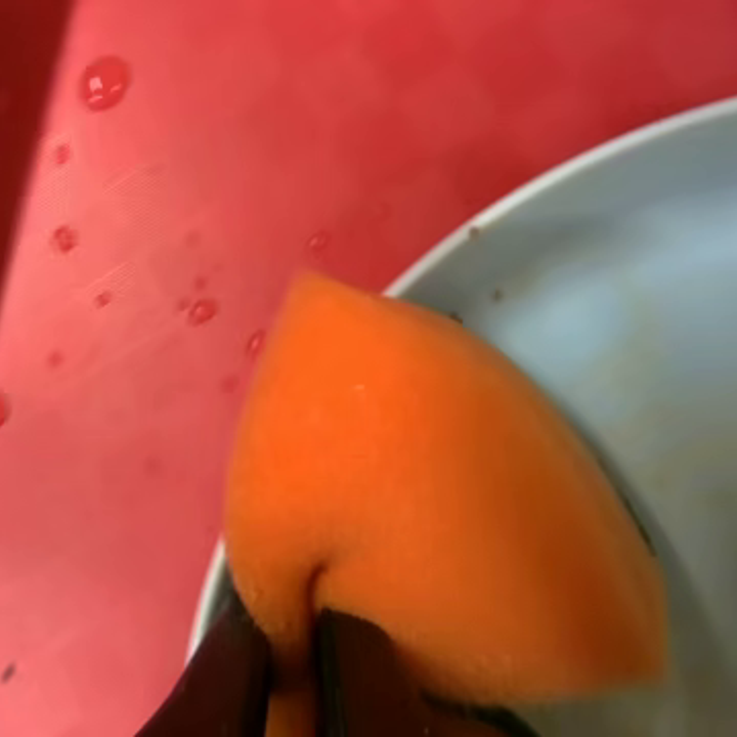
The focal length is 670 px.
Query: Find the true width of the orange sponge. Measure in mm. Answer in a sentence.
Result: The real width of the orange sponge is roughly 57 millimeters.
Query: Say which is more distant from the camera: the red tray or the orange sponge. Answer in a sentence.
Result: Ranking the red tray and the orange sponge by depth, the farther comes out as the red tray.
